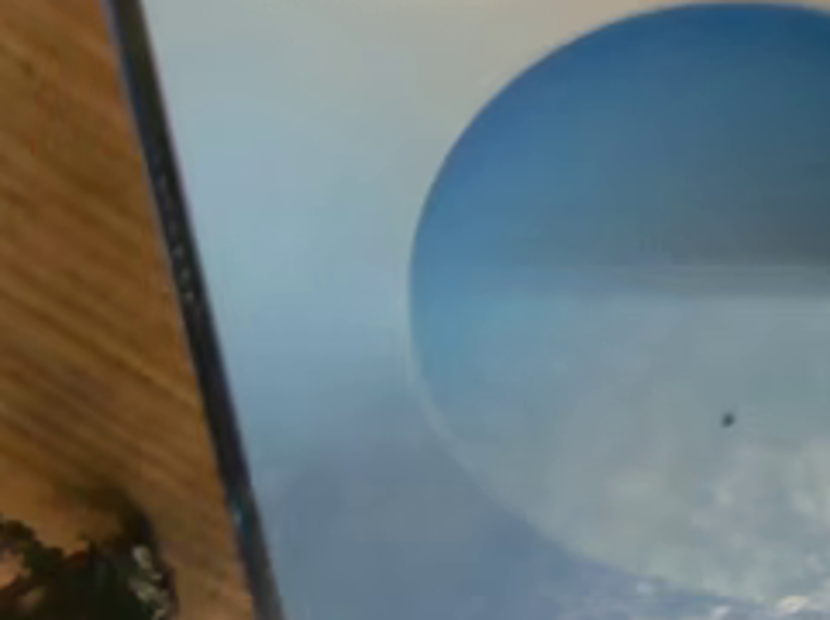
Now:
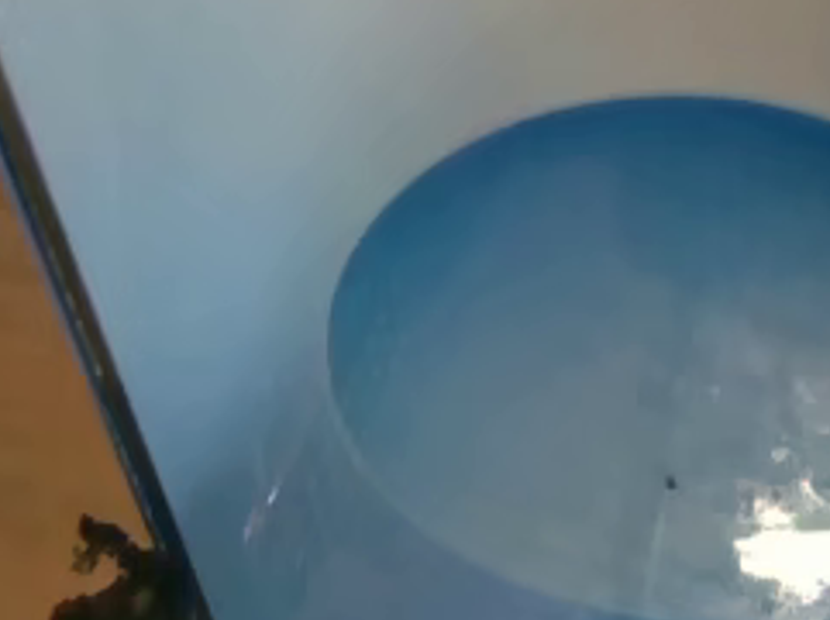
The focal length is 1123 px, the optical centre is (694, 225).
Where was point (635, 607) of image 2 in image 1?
moved
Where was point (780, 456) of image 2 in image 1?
moved
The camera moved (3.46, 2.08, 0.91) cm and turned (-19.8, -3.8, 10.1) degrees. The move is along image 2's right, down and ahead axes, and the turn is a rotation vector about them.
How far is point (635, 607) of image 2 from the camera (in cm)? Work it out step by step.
Match in image 1: it moved, so can't triangulate
Depth by eye: about 8.9 cm
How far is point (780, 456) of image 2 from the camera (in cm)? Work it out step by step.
Match in image 1: it moved, so can't triangulate
Depth by eye: about 8.3 cm
